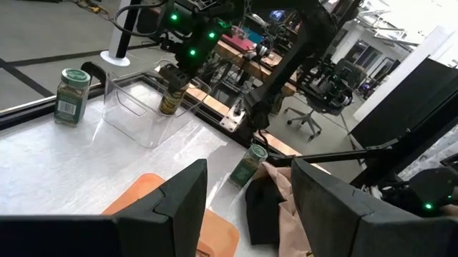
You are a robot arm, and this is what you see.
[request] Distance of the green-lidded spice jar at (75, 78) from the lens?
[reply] Roughly 0.409m.
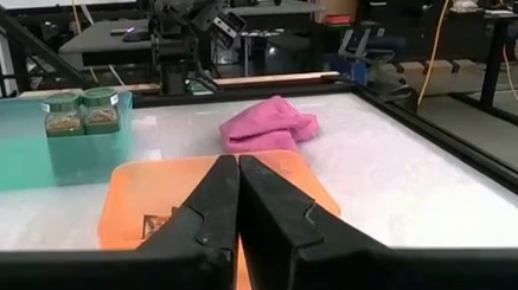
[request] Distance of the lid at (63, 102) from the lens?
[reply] Roughly 0.460m.
